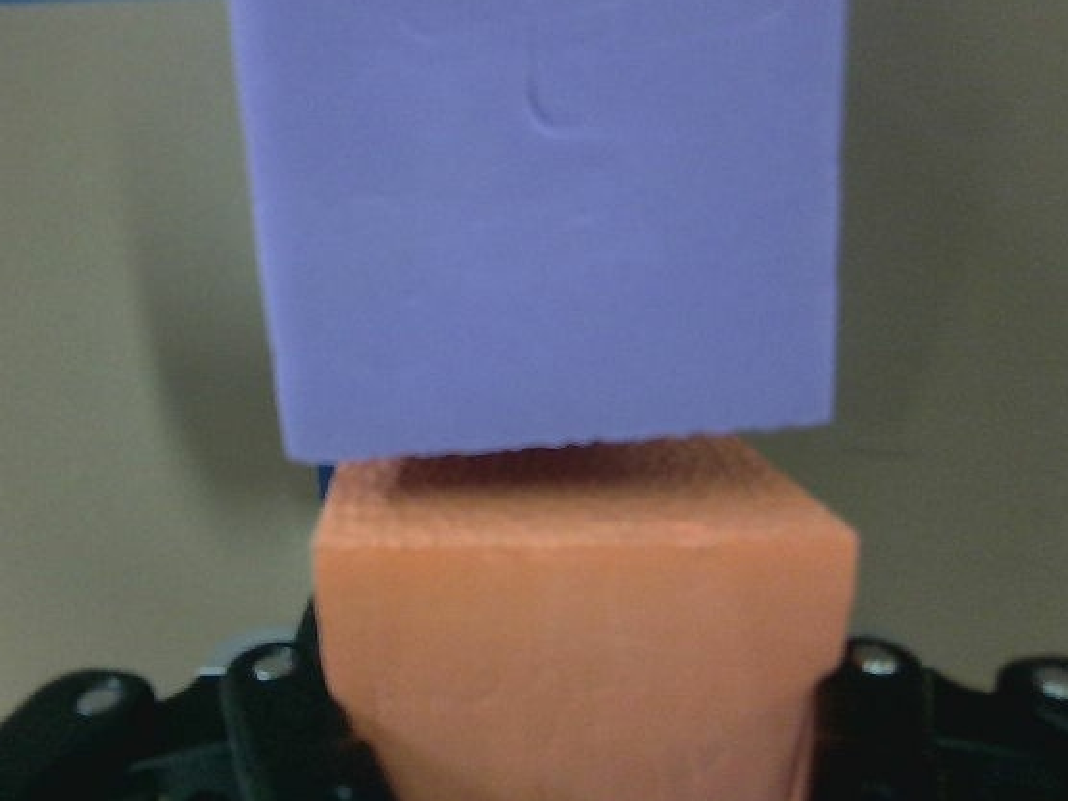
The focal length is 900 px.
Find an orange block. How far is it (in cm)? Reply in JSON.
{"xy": [579, 631], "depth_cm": 9.9}
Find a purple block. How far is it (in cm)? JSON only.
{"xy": [544, 118], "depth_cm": 8.7}
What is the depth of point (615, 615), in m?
0.099
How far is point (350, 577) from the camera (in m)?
0.096
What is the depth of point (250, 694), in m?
0.102
